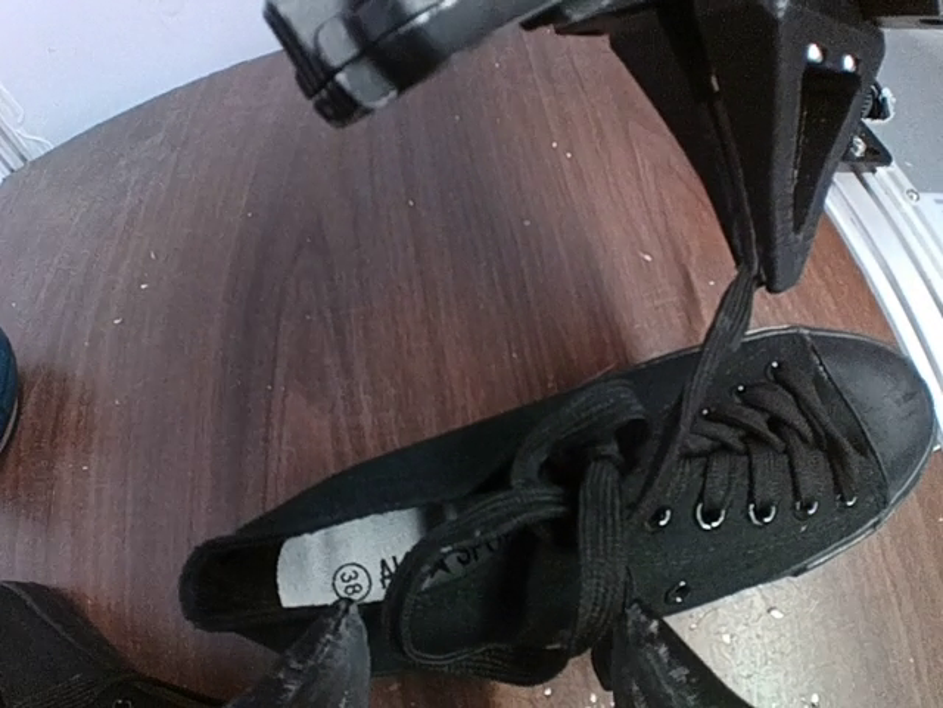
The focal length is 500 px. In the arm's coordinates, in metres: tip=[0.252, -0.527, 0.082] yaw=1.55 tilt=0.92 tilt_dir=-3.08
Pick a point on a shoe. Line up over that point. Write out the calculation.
Shoe: pixel (796, 443)
Spot straight below the gripper: (496, 624)
Gap right in the picture ≈ 0.086 m
Gap up in the picture ≈ 0.042 m
Picture right, in the arm's axes = (cos(yaw), sin(yaw)) = (cos(1.55), sin(1.55)) = (0.021, 1.000)
Picture up, in the arm's axes = (-sin(yaw), cos(yaw)) = (-1.000, 0.021)
Move = gap right · picture right + gap up · picture up = 0.086 · (0.021, 1.000) + 0.042 · (-1.000, 0.021) = (-0.040, 0.087) m
Goal = tip + move = (0.252, -0.527) + (-0.040, 0.087) = (0.212, -0.440) m
Distance to move = √((-0.040)² + 0.087²) = 0.096 m
Lined up before moving (within 0.02 m)? 0.096 ≥ 0.02, so no
